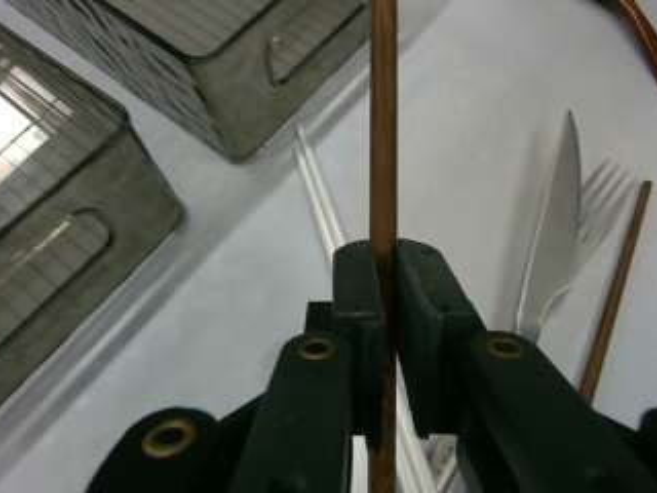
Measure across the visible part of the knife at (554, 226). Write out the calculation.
Real size ≈ 1.8 cm
Edge pixels: (539, 223), (577, 232)
Apparent size = sqrt((577 - 539)^2 + (232 - 223)^2) = 39 px
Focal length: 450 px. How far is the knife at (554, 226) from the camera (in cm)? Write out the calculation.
Depth = focal length * real size / apparent size = 450 * 1.8 / 39 = 20.8 cm
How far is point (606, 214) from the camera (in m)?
0.233
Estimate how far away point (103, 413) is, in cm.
19.8
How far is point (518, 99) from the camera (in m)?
0.261
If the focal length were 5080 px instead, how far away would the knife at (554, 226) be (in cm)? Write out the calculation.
Depth = focal length * real size / apparent size = 5080 * 1.8 / 39 = 234.5 cm
